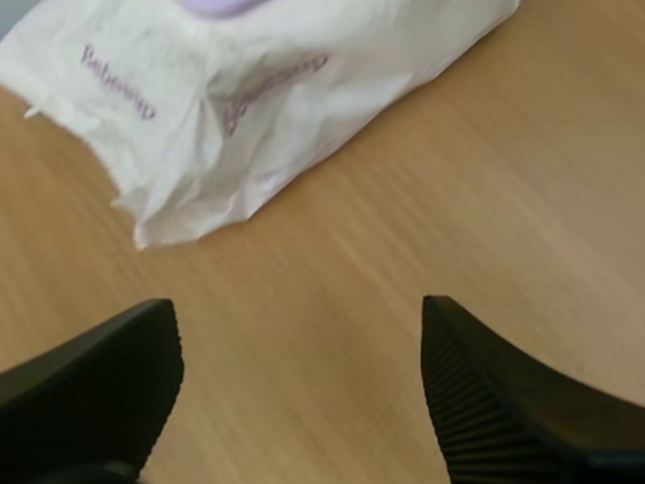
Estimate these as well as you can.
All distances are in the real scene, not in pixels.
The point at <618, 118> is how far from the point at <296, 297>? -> About 6.8 inches.
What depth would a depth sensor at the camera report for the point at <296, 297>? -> About 8.1 inches.
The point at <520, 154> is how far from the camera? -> About 8.7 inches.
